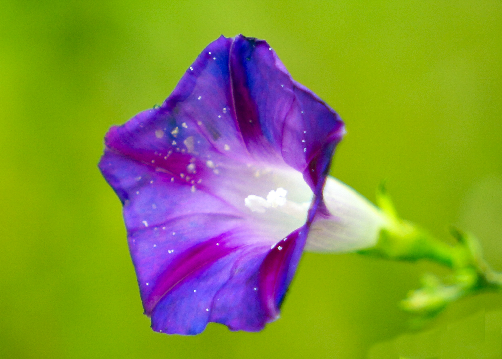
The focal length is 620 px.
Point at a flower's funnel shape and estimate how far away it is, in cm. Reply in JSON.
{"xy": [222, 188], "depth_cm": 11.0}
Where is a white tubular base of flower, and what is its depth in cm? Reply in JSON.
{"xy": [345, 221], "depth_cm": 10.2}
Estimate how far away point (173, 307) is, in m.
0.100
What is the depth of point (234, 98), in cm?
10.0
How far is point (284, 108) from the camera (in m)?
0.092
